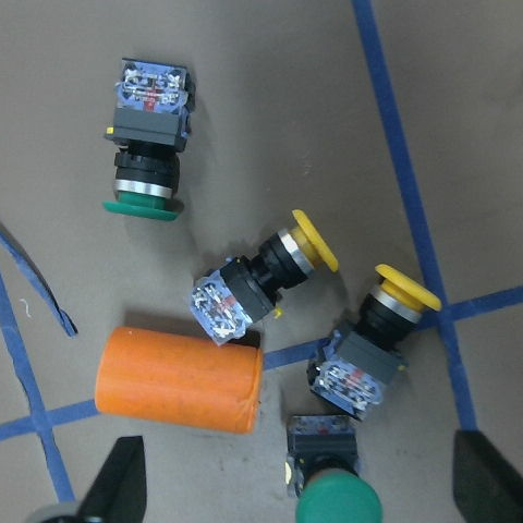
Does the direction the gripper faces take it within 3.9cm of the orange cylinder located at (159,376)?
Answer: No
